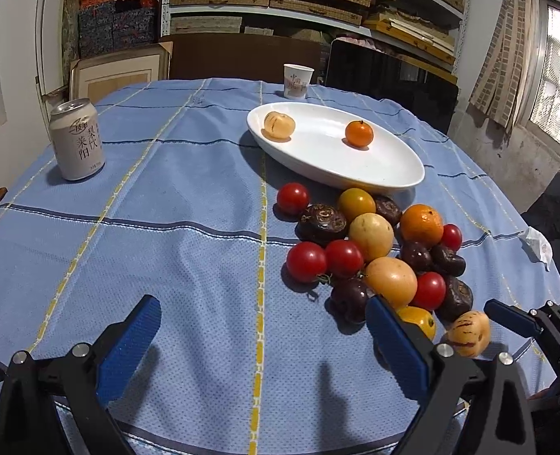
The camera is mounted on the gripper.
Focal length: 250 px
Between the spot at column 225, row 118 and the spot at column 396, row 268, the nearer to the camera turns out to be the spot at column 396, row 268.
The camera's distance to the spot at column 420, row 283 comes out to 6.9 inches.
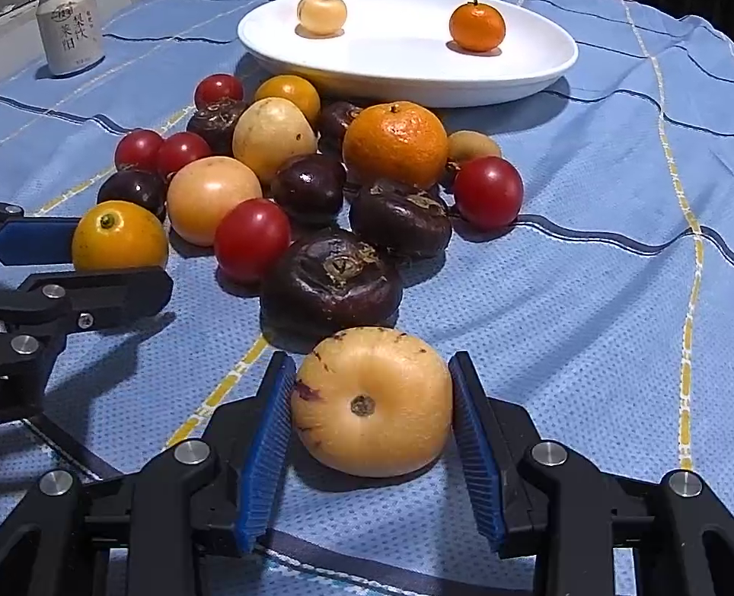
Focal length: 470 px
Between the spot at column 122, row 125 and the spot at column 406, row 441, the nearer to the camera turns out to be the spot at column 406, row 441.
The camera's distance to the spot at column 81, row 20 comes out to 13.1 inches.
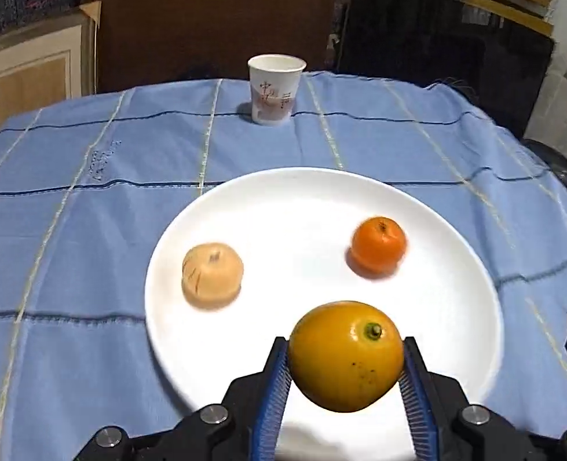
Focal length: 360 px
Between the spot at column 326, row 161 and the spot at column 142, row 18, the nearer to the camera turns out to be the spot at column 326, row 161.
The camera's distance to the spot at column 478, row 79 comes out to 48.5 inches.
